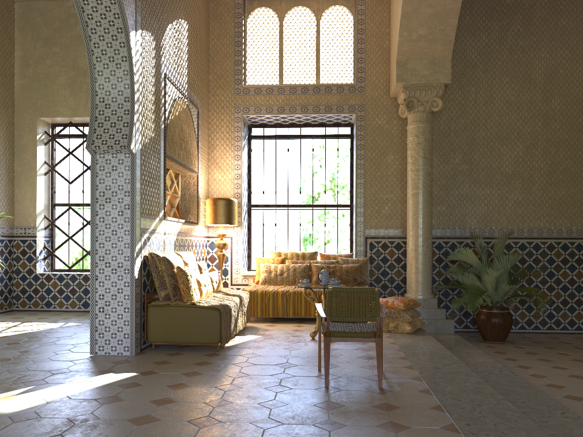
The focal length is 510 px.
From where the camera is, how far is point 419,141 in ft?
38.3

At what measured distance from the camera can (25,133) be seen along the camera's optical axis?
43.6 ft

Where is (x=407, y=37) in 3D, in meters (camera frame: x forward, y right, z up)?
(11.30, 2.51, 3.91)

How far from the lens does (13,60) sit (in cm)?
1337

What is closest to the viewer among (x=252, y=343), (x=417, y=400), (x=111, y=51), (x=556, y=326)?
(x=417, y=400)

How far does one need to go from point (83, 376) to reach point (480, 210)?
31.6 ft

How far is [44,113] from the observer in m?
13.3

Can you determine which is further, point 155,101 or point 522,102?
point 522,102

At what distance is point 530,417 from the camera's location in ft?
18.2

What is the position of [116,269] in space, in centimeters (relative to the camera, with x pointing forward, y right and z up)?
(781, -269, -79)

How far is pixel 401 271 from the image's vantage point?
12444mm

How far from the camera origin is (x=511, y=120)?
12.5 m

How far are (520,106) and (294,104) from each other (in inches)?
215

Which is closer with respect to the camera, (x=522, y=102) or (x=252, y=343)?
(x=252, y=343)

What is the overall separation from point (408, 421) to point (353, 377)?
1.66 metres

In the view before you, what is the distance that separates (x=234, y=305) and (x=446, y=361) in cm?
369

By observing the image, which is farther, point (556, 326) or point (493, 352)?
point (556, 326)

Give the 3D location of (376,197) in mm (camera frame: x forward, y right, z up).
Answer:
(12589, 2097, 512)

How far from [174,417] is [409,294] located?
7.71 metres

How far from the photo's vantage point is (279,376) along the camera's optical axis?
6.53 metres

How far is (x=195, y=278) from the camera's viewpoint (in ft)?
28.3

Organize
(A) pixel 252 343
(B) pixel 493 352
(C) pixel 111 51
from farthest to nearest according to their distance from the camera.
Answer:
1. (B) pixel 493 352
2. (A) pixel 252 343
3. (C) pixel 111 51

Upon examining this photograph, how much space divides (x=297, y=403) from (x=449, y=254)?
802 centimetres
